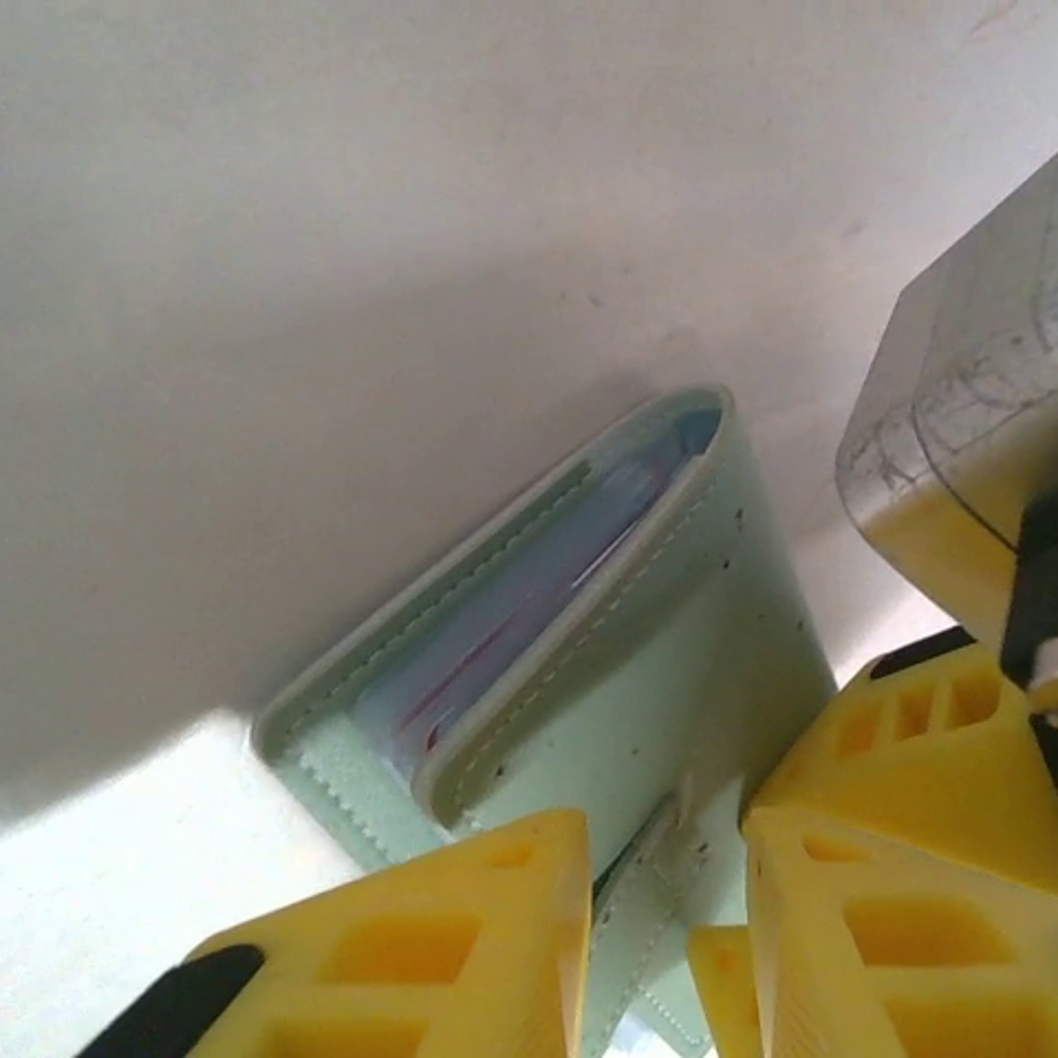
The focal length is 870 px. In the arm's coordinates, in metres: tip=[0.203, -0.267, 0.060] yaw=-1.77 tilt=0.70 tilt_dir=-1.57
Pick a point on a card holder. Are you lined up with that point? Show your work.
Card holder: at (611, 655)
Where the gripper would land if lowered vertically: (558, 764)
Error right in the image ≈ 0.010 m
Error up in the image ≈ 0.011 m
Image right, in the arm's axes = (cos(yaw), sin(yaw)) = (cos(-1.77), sin(-1.77)) = (-0.198, -0.980)
Image up, in the arm's axes = (-sin(yaw), cos(yaw)) = (0.980, -0.198)
Move = error right * image right + error up * image up = 0.010 * (-0.198, -0.980) + 0.011 * (0.980, -0.198) = (0.009, -0.012) m
Target = tip + move = (0.203, -0.267) + (0.009, -0.012) = (0.212, -0.279) m
Length of the move = sqrt(0.009^2 + (-0.012)^2) = 0.015 m
Lined up (within 0.02 m)? 0.015 < 0.02, so yes
